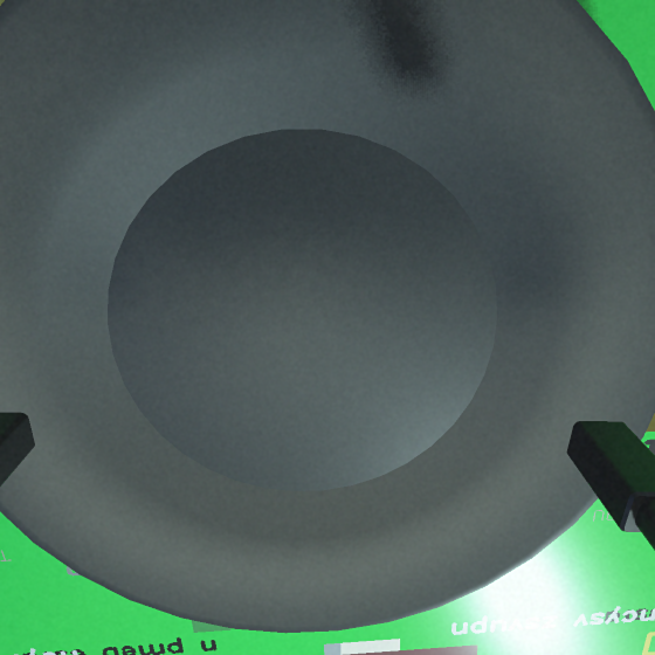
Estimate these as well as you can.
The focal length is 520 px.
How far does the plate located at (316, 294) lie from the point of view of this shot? 15.1 cm
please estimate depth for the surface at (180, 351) 15.6 cm
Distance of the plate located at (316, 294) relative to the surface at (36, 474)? 9.9 cm
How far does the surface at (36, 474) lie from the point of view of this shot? 15.4 cm
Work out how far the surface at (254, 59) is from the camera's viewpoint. 12.2 cm
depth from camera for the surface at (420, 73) 12.4 cm
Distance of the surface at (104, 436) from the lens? 16.1 cm
